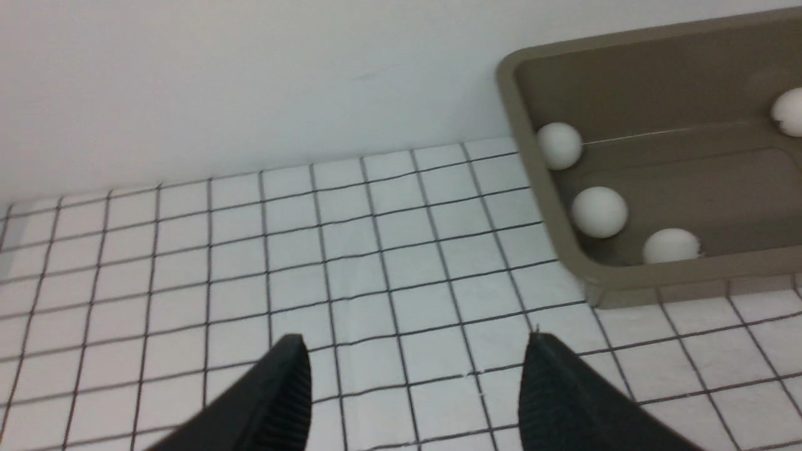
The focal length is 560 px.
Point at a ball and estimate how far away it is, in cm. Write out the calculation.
Position in the image: (599, 212)
Endpoints: (599, 186), (599, 237)
Size in the image = 237 - 186 = 51 px
True size ≈ 3.9 cm
Depth = focal length · true size / size in the image = 560 · 3.9 / 51 = 42.8 cm
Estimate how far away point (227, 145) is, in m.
0.51
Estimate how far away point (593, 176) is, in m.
0.48
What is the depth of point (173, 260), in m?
0.45
